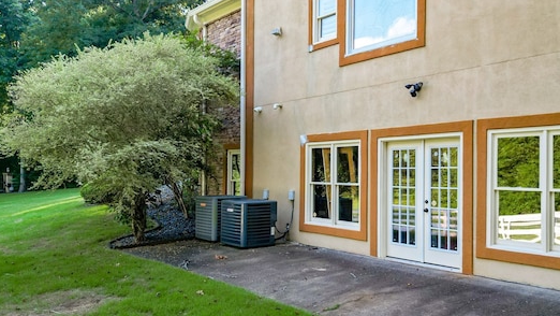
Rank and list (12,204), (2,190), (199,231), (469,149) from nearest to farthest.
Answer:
1. (469,149)
2. (199,231)
3. (12,204)
4. (2,190)

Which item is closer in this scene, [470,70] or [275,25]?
[470,70]

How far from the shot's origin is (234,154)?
12.8 metres

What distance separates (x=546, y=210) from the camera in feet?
18.4

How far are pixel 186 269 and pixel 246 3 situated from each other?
7103 mm

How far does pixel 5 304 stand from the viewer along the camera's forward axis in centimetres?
584

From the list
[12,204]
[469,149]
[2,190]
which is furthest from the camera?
[2,190]

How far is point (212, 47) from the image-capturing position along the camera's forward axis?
12.4m

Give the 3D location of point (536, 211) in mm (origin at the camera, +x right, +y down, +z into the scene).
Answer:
(3610, 746, 5722)

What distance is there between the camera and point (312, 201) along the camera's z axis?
9.32 meters

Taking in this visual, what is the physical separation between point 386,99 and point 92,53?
20.5 ft

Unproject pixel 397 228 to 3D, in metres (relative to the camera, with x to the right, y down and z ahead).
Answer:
(2.16, 1.29, 7.63)

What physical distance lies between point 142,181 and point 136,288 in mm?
2802

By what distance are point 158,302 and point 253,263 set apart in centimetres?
244

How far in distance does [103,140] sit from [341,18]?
5.43 metres

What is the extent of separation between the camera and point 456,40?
6697 mm

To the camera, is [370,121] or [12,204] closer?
[370,121]

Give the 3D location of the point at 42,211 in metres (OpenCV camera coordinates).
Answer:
(-8.85, 1.99, 16.25)

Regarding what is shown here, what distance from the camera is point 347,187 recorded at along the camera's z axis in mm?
8590

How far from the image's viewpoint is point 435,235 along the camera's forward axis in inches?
276

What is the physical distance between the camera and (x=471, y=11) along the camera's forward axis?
652cm

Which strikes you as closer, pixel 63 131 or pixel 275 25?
pixel 63 131

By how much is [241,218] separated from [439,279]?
4.31 meters
